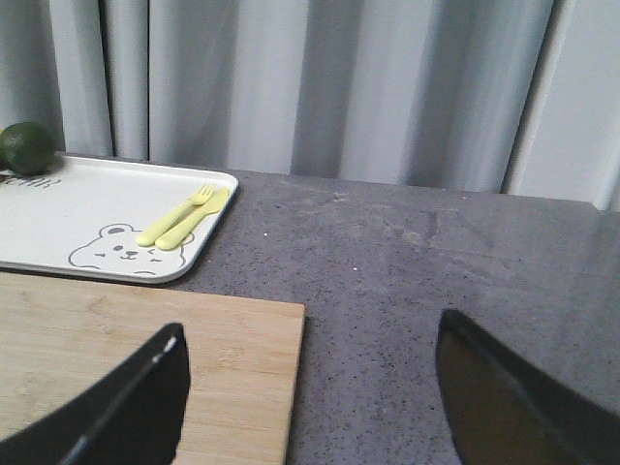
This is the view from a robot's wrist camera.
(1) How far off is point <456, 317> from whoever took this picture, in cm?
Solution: The z-distance from the camera to point <456, 317> is 10.9 centimeters.
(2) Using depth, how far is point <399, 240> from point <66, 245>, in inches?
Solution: The distance from point <399, 240> to point <66, 245> is 14.5 inches.
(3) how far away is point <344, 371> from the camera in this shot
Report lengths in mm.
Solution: From the lens, point <344, 371> is about 374 millimeters away.
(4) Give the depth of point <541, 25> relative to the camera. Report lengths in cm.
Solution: Measured from the camera, point <541, 25> is 63.1 centimeters away.
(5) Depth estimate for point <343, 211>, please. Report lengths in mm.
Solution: Point <343, 211> appears at a camera distance of 631 millimeters.
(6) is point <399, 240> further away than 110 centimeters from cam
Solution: no
